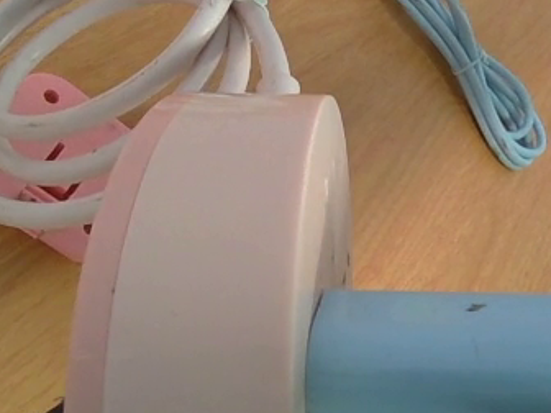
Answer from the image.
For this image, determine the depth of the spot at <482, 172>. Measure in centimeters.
45.6

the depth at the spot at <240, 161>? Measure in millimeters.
90

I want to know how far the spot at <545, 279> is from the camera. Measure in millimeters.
464

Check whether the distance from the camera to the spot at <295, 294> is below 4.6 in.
Yes.

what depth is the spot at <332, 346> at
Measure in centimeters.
8.5

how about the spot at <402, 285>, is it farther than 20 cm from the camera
Yes.

